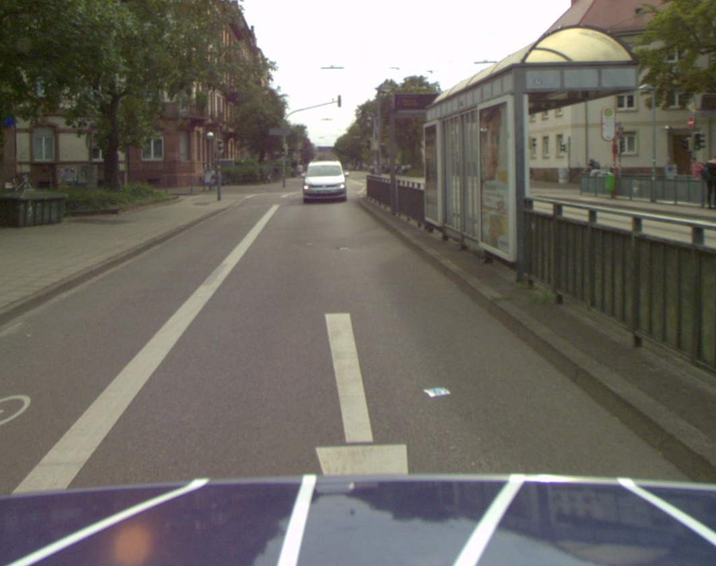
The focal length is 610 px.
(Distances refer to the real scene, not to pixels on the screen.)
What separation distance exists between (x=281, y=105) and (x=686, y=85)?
106ft

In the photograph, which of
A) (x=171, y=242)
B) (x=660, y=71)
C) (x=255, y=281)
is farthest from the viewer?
(x=660, y=71)

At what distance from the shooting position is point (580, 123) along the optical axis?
42.7m

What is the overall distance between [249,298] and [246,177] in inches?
1488

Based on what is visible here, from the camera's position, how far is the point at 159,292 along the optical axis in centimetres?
853

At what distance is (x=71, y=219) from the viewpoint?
16455mm

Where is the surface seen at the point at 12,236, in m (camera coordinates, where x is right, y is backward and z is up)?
(-7.75, -13.20, 1.02)

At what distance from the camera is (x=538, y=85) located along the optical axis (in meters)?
6.63

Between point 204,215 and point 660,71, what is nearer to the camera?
point 204,215

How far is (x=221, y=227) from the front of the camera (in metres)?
16.9

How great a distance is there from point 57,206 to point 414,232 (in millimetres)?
8956

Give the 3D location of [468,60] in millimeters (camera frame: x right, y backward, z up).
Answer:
(7699, -42154, 15723)

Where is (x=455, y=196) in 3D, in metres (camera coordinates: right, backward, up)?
(1.50, -9.79, 1.39)

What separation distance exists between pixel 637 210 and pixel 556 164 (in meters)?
28.4

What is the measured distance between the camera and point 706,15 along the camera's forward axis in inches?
1397

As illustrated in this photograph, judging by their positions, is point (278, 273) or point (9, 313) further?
point (278, 273)

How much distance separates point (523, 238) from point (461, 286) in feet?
4.18

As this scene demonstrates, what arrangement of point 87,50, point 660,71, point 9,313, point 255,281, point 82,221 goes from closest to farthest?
point 9,313 → point 255,281 → point 87,50 → point 82,221 → point 660,71

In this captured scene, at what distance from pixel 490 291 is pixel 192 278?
4511 millimetres

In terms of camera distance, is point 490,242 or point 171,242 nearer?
point 490,242

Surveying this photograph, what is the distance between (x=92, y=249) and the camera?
38.5 feet

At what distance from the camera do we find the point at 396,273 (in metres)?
9.32

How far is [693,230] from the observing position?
14.9 m
